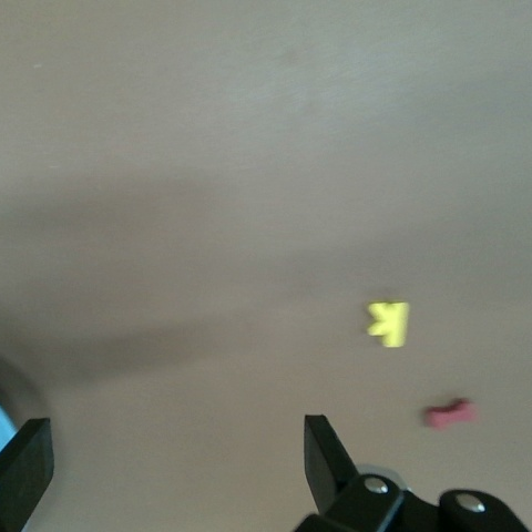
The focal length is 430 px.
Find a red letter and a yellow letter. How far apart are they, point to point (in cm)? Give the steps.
Red letter: at (449, 413), depth ≈ 31.9 cm
Yellow letter: at (389, 320), depth ≈ 29.4 cm
Gap in the image plane ≈ 9.2 cm
Depth gap = 31.9 − 29.4 = 2.5 cm
Straight-line distance = √(gap in the image plane² + depth gap²) = √(9.2² + 2.5²) = 9.5 cm
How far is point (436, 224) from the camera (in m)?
0.286
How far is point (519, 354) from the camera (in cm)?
31.7
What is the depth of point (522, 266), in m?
0.299
